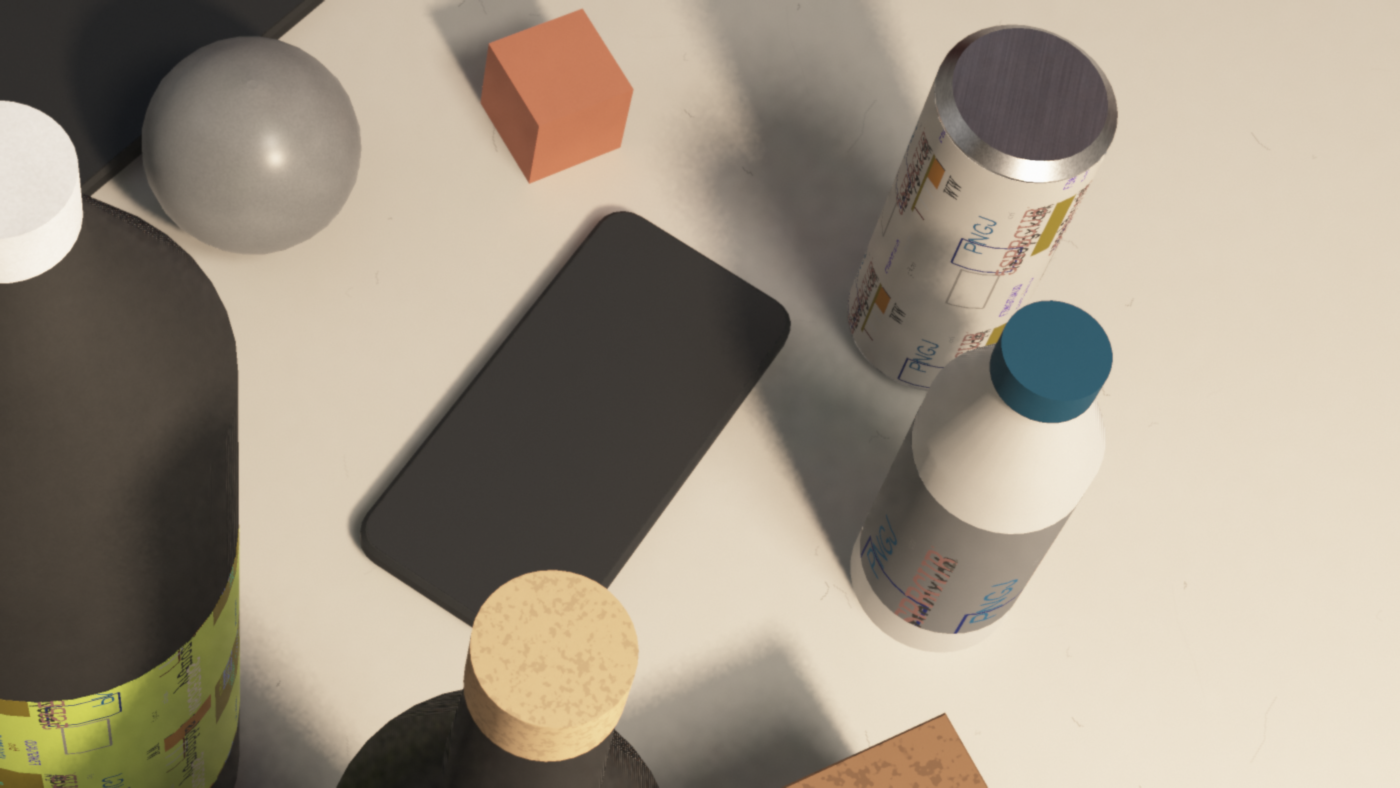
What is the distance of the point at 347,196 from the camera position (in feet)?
2.712

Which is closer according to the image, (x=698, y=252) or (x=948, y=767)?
(x=948, y=767)

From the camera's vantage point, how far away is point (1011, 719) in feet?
2.667

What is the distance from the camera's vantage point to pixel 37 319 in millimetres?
511

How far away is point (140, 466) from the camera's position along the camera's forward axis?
54.2 cm

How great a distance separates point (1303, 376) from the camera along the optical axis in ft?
2.906

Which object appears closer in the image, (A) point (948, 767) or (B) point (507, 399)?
(A) point (948, 767)

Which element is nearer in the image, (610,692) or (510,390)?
(610,692)

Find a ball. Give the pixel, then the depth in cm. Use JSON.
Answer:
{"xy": [251, 145], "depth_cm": 79.5}

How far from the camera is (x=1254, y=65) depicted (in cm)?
94.3

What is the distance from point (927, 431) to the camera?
737 mm

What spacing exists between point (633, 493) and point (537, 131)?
0.121 m

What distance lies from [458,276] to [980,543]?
203mm

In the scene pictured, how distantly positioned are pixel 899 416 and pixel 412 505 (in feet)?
0.523

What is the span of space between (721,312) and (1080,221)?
0.133 metres

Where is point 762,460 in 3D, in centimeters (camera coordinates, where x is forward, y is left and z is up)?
(84.1, -2.0, -2.1)

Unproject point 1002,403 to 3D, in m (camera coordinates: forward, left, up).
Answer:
(0.713, -0.080, -0.003)

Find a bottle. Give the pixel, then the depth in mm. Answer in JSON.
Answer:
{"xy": [985, 480], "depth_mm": 726}

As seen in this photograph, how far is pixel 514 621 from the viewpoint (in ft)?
1.567
